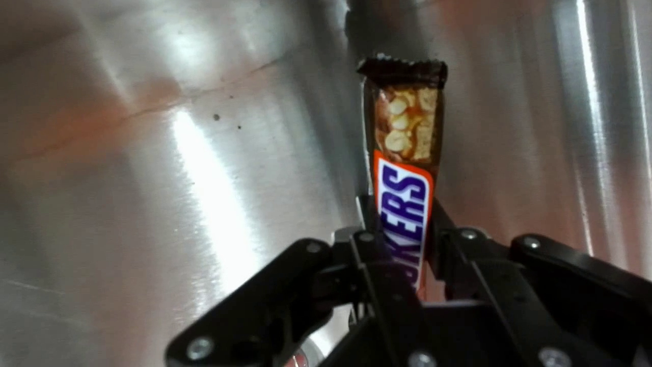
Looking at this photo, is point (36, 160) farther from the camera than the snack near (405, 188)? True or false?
True.

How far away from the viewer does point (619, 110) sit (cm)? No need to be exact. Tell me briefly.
The range from the camera to point (619, 110) is 15 centimeters.

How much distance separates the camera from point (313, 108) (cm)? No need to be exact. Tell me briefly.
Point (313, 108) has a depth from the camera of 16 centimeters.

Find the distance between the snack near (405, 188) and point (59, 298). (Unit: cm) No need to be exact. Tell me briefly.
The distance of the snack near (405, 188) from point (59, 298) is about 20 centimeters.

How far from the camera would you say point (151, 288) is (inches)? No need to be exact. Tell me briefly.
Point (151, 288) sits 8 inches from the camera.

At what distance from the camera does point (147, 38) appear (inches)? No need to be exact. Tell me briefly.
Relative to the camera, point (147, 38) sits at a depth of 6 inches.

